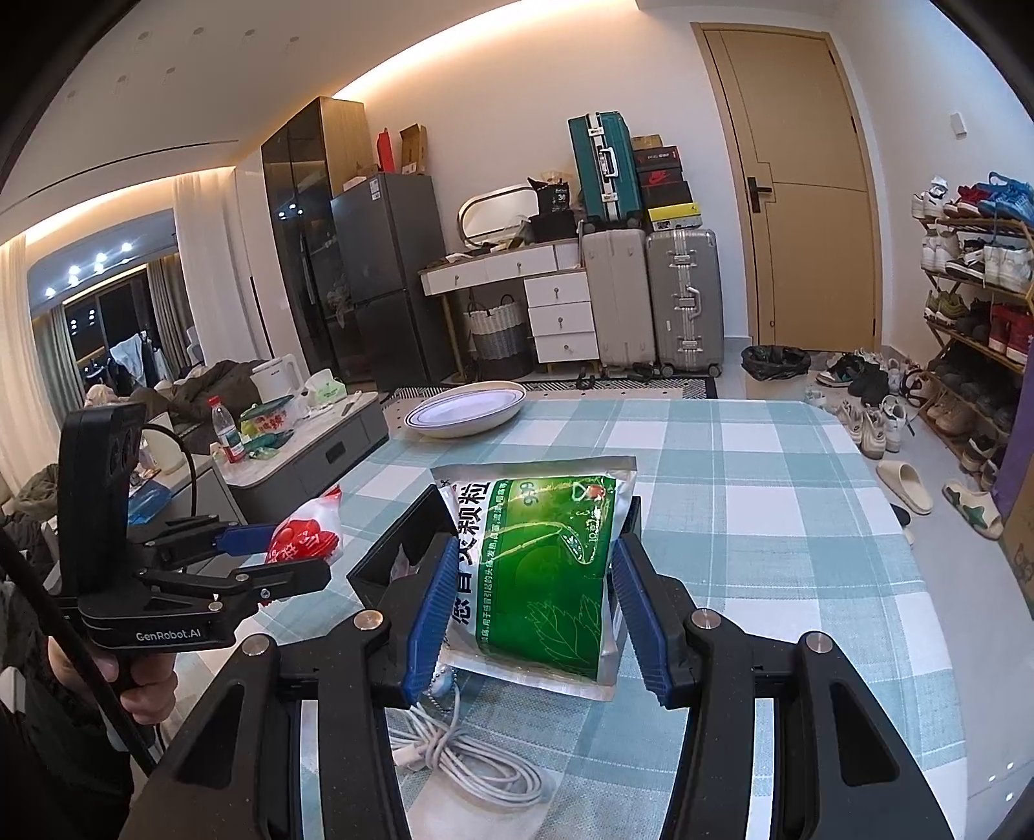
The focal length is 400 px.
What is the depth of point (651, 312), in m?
1.824
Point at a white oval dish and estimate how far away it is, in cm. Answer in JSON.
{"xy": [453, 406], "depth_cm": 67.1}
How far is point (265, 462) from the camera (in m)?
0.911
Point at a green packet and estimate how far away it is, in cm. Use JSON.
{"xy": [536, 537], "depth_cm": 11.9}
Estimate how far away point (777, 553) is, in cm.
28.0
